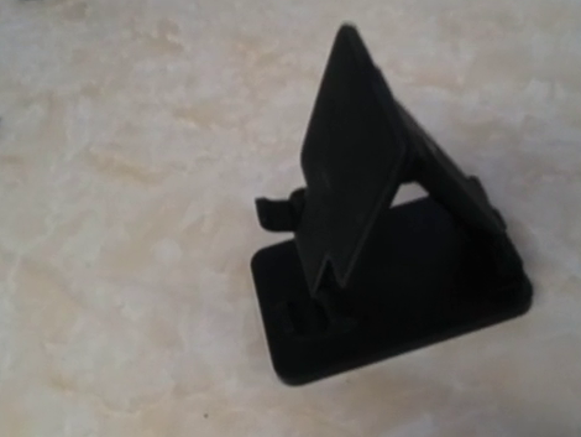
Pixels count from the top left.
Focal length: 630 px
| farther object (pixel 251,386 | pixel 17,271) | pixel 17,271 |
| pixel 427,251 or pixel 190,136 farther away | pixel 190,136 |
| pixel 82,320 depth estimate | 12.1 inches |
